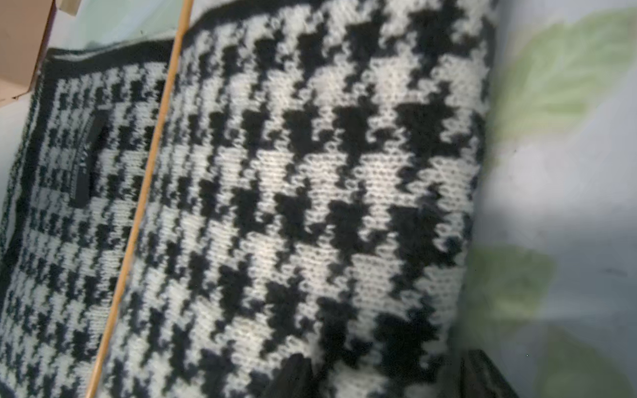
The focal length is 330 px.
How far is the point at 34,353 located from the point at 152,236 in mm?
126

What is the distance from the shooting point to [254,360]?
0.391 feet

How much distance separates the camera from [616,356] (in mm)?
75

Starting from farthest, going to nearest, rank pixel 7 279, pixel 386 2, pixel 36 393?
pixel 7 279
pixel 36 393
pixel 386 2

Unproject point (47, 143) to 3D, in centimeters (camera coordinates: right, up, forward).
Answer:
(-19.4, 4.0, 28.3)

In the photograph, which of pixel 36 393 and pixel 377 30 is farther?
pixel 36 393

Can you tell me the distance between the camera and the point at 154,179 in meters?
0.18

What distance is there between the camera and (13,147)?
437mm

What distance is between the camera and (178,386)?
0.14 meters

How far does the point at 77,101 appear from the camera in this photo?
0.26 m

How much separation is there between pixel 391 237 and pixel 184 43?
0.16 metres

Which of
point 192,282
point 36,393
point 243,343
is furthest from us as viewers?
point 36,393

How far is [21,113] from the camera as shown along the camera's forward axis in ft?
1.46

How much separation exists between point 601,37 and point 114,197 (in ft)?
0.77

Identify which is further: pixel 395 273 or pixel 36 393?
pixel 36 393

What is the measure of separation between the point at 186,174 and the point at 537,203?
0.14 meters

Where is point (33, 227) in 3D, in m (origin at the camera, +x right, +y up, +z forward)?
(-0.192, -0.016, 0.272)

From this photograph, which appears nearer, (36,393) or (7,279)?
(36,393)

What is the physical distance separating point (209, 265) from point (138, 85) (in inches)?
5.10

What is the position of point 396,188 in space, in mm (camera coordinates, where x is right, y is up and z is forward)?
(22, 3, 92)

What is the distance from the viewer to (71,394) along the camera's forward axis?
0.20 m

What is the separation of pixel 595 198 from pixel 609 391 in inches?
1.80

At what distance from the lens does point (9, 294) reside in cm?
27.6
